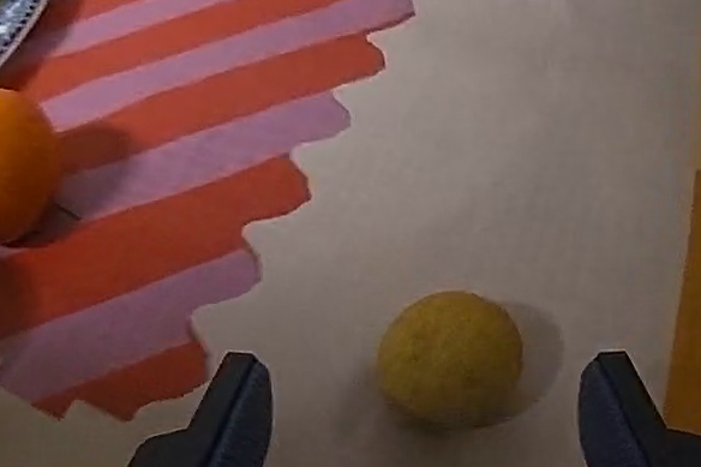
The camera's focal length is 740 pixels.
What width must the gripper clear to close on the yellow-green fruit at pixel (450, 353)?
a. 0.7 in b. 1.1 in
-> b
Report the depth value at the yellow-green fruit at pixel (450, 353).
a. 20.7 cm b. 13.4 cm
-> b
